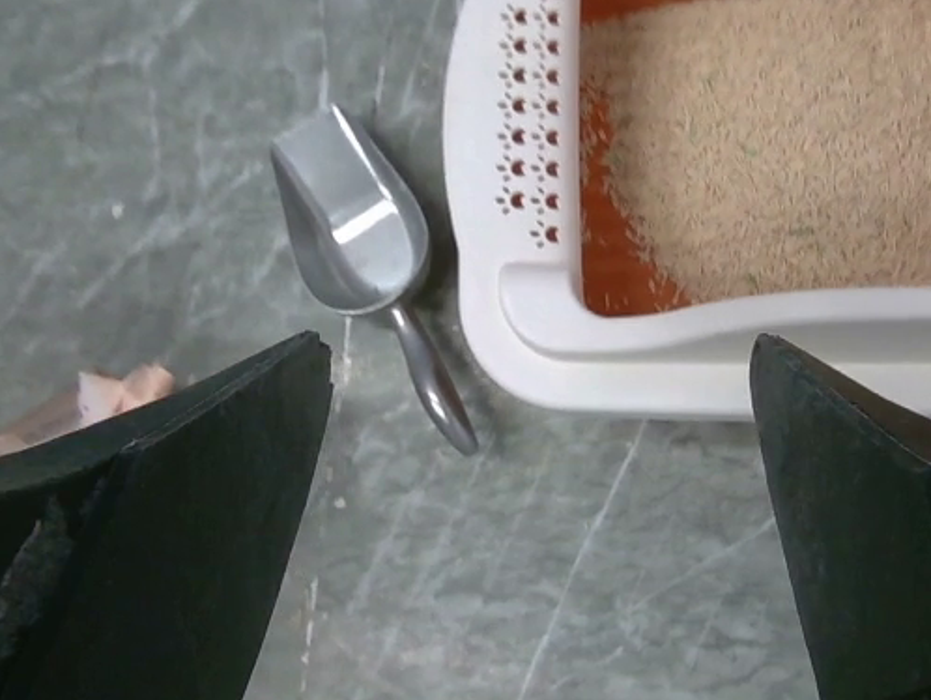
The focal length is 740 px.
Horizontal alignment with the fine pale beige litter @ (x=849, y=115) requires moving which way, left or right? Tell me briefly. I'd say right.
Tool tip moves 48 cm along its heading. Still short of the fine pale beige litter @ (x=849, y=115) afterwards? nope
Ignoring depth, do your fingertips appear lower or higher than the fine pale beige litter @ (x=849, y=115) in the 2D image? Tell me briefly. In the 2D image, the fingertips appear lower than the fine pale beige litter @ (x=849, y=115).
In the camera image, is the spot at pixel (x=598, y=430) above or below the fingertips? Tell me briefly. In the camera image, the spot at pixel (x=598, y=430) is below the fingertips.
